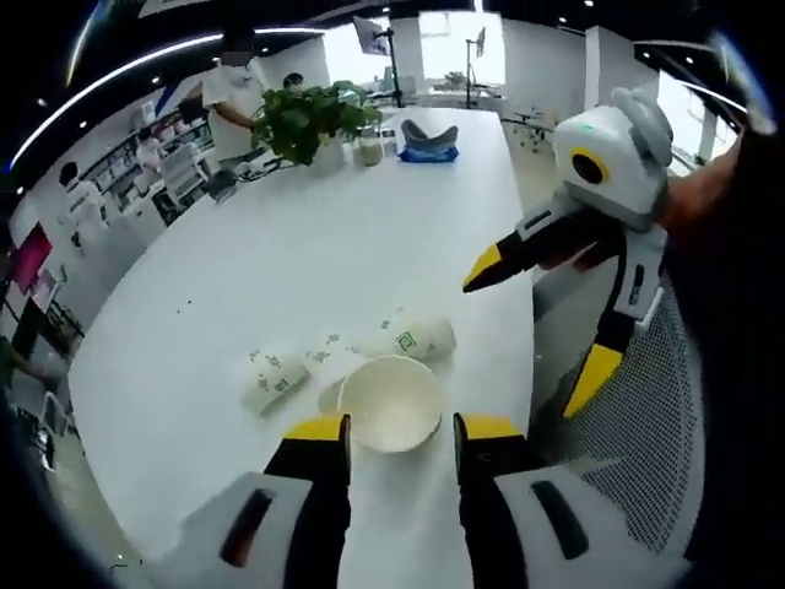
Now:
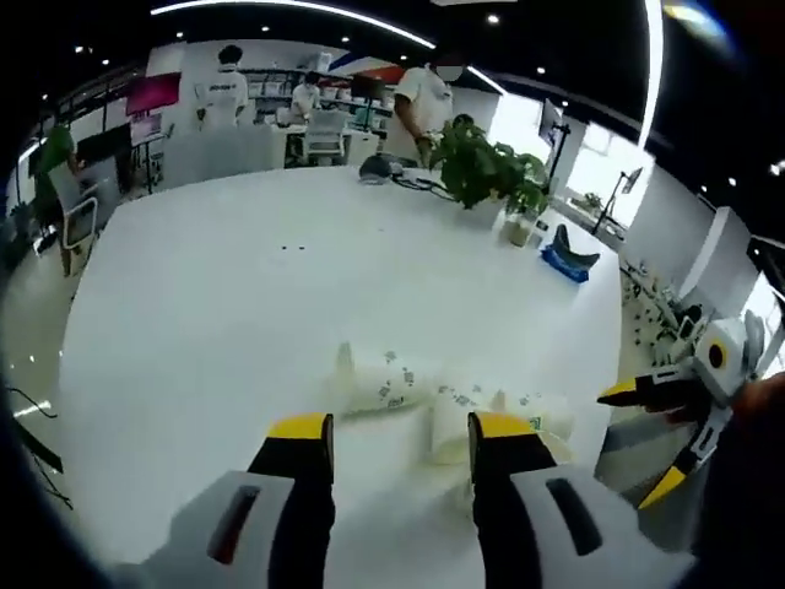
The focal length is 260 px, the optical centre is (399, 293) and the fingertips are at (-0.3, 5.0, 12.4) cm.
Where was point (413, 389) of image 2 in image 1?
[287, 368]
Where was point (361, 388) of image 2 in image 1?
[245, 390]
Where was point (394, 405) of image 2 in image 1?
[283, 388]
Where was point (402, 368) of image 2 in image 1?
[265, 357]
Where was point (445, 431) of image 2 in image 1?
[318, 388]
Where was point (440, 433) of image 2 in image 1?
[320, 393]
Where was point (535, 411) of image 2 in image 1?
[400, 329]
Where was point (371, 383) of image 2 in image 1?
[250, 382]
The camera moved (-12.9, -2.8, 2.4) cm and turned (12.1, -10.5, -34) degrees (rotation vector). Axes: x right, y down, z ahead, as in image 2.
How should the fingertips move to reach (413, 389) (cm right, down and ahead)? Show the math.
In image 1: (287, 368)
Lens distortion: too large to triangulate
Estimated depth: about 23.5 cm
Right of the camera: about 1.4 cm
Down from the camera: about 9.1 cm
Offset = (right, down, depth) - fingertips = (1.4, 9.1, 23.5) - (-0.3, 5.0, 12.4) = (1.7, 4.1, 11.1) cm
Would closing now pinch that exact spot? no
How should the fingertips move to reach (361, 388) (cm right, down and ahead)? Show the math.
In image 1: (245, 390)
Lens distortion: too large to triangulate
Estimated depth: about 21.1 cm
Right of the camera: about -3.2 cm
Down from the camera: about 8.1 cm
Offset = (right, down, depth) - fingertips = (-3.2, 8.1, 21.1) - (-0.3, 5.0, 12.4) = (-2.9, 3.1, 8.7) cm
Would closing now pinch that exact spot? no
